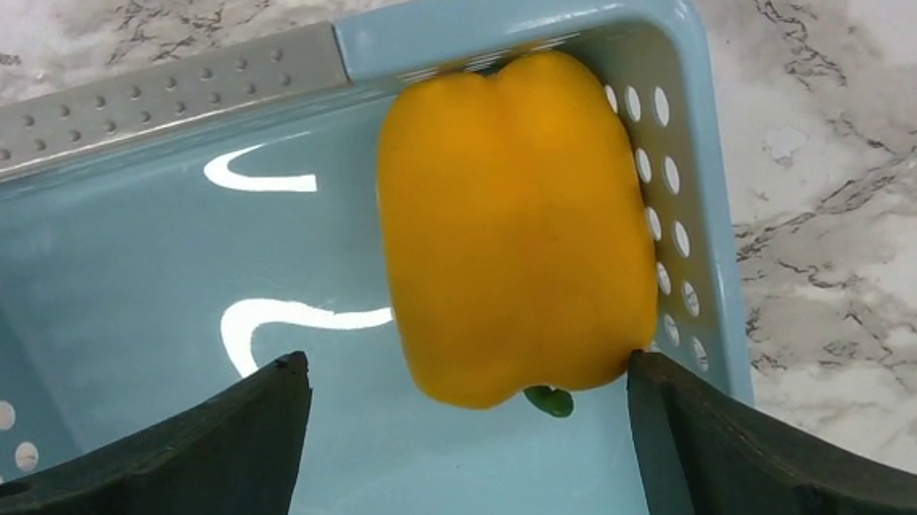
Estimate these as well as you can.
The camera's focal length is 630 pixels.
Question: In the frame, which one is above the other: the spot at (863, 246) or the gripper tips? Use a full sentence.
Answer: In the frame, the spot at (863, 246) is above the gripper tips.

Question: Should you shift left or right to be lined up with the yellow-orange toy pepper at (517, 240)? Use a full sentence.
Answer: Horizontally, the yellow-orange toy pepper at (517, 240) is offset from the gripper to the right.

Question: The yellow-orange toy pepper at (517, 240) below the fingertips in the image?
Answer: No.

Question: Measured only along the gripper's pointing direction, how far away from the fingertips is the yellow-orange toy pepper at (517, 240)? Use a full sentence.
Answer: Along where the gripper points, the separation between its tips and the yellow-orange toy pepper at (517, 240) is 0.017 m.

